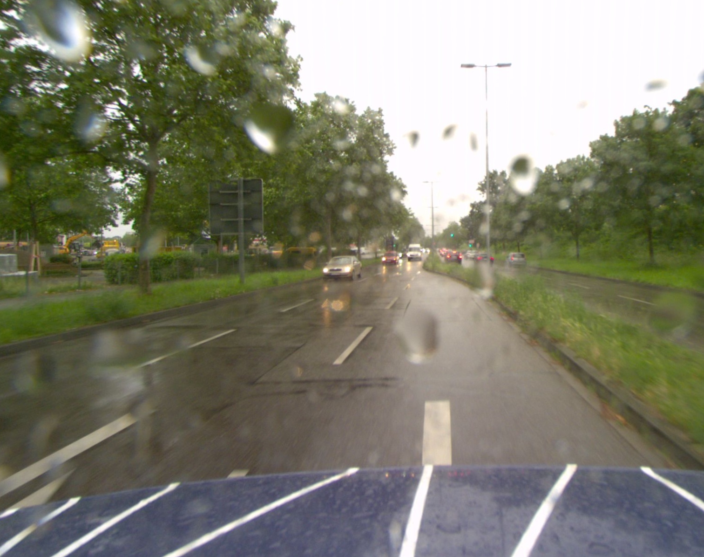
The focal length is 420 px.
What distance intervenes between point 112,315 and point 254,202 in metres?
11.0

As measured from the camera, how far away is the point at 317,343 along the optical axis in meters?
8.45

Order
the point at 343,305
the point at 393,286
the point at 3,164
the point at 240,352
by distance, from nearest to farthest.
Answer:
the point at 240,352
the point at 343,305
the point at 3,164
the point at 393,286

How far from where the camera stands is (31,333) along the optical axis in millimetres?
9732

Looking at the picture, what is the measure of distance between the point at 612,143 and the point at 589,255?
21064 millimetres

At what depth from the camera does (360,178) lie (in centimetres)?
3757

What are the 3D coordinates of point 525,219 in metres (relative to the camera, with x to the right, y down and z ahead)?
(22.80, -7.55, 51.66)

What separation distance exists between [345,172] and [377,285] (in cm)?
1415

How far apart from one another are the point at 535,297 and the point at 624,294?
28.9 ft

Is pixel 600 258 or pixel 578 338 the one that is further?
pixel 600 258

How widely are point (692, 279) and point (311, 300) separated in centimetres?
1651

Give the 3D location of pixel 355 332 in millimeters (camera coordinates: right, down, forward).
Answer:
(185, 1135, 9324)

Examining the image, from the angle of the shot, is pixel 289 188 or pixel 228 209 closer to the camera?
pixel 228 209

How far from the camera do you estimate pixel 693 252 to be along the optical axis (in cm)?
2598

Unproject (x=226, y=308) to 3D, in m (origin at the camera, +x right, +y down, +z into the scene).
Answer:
(-4.22, 1.04, 16.24)

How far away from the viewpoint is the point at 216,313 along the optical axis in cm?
1532

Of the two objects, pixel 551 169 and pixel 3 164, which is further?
pixel 551 169

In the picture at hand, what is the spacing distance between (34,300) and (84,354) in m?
3.79

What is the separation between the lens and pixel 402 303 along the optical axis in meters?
13.6

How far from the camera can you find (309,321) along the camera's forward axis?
1110 centimetres

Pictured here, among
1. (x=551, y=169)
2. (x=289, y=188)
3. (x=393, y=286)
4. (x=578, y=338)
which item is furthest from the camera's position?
(x=551, y=169)

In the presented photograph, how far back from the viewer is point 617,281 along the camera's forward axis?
2042cm

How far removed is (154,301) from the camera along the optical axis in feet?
49.8
